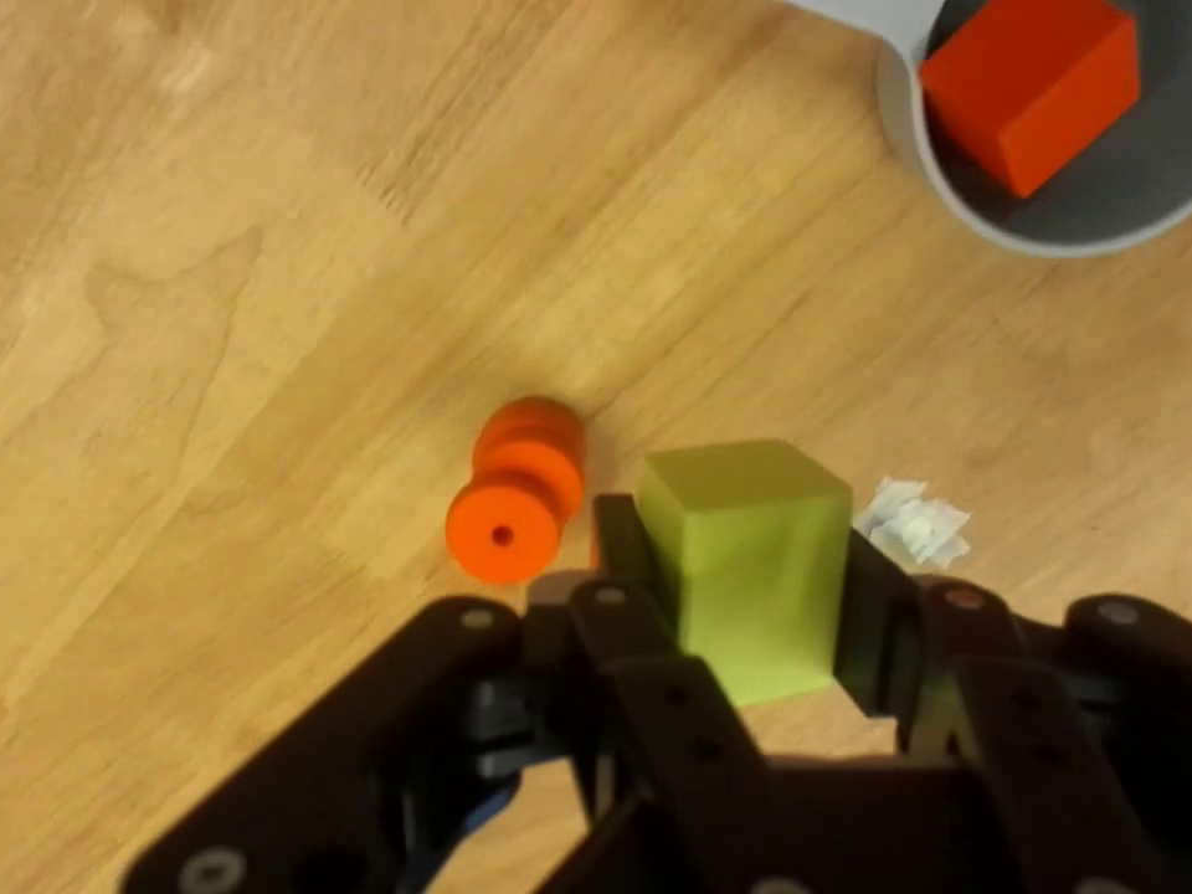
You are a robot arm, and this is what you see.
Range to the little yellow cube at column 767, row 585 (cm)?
I'd say 14.2 centimetres.

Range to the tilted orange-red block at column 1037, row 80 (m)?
I'd say 0.196 metres.

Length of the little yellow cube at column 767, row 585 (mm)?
Around 43 millimetres long.

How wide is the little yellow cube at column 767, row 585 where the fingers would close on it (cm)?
Close to 2.8 centimetres.

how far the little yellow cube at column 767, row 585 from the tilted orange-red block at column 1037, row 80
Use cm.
About 13.5 centimetres apart.

